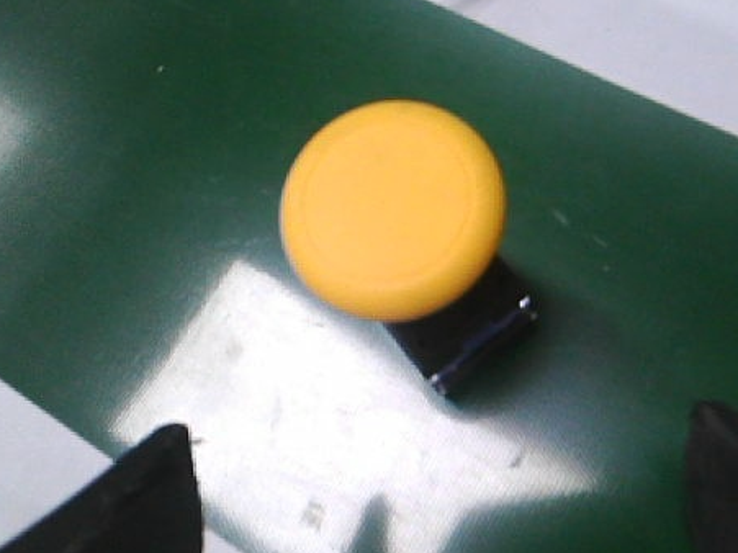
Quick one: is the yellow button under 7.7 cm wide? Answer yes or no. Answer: Yes
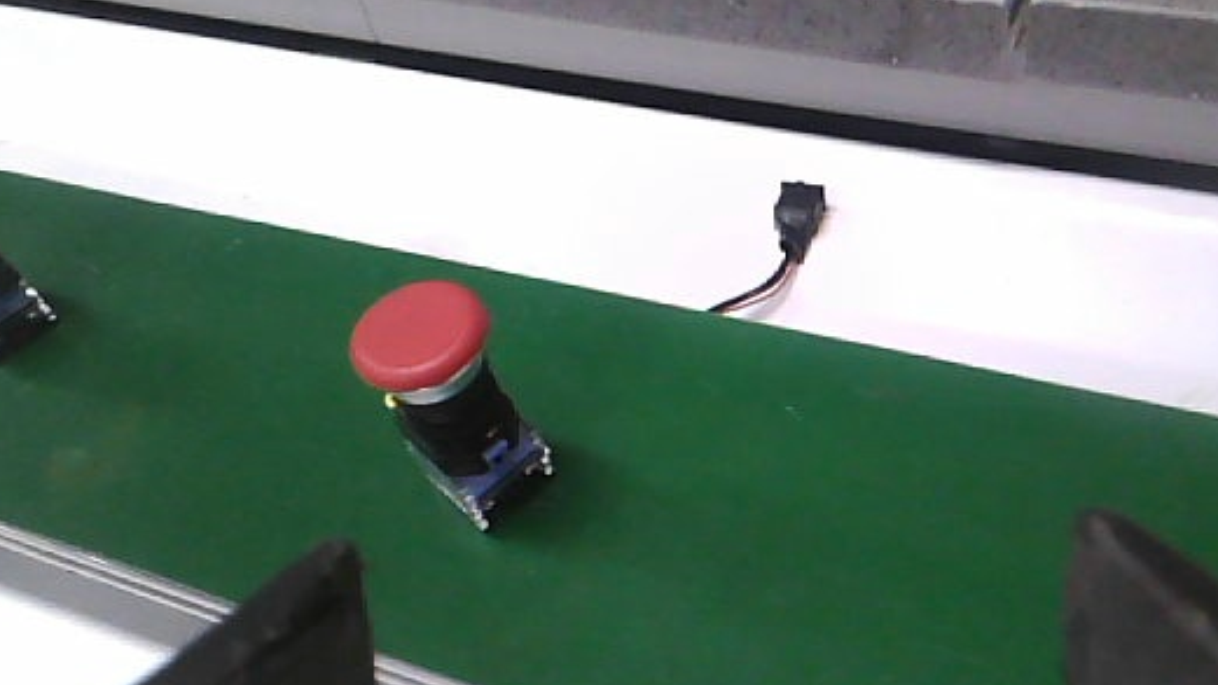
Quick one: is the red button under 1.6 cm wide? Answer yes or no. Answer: No
